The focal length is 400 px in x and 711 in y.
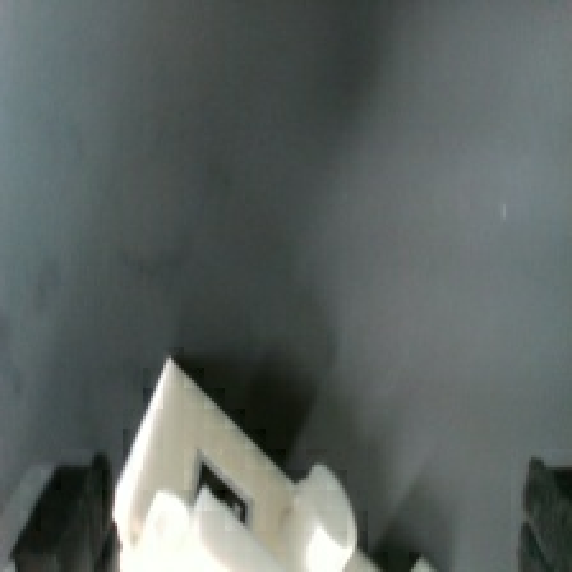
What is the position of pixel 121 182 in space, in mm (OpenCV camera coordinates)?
(-60, -20, 144)

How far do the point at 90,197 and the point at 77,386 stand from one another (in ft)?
0.159

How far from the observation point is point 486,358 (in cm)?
16.0

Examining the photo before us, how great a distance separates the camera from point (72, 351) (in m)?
0.162

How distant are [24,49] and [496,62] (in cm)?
15.5

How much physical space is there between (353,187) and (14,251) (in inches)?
5.01

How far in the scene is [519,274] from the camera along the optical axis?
15.0cm

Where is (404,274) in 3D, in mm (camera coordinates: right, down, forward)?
(43, -1, 151)

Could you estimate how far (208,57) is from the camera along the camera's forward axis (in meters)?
0.133

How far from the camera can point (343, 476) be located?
176mm

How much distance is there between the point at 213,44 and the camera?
132 millimetres

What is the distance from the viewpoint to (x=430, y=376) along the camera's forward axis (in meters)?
0.162

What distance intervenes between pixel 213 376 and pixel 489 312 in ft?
0.357

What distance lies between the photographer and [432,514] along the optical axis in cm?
18.0

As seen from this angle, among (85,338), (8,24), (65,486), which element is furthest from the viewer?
(85,338)

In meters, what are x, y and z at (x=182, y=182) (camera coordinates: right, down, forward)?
(-0.038, -0.020, 0.144)

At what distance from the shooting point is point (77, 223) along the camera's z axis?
149 millimetres

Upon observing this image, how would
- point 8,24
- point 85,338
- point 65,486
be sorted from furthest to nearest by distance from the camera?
point 85,338 → point 8,24 → point 65,486

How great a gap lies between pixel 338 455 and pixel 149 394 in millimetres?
81

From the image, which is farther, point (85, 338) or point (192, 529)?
point (85, 338)

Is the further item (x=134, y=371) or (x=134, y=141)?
(x=134, y=371)

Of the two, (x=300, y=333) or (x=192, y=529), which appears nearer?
(x=192, y=529)

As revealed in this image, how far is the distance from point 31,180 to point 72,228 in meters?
0.016
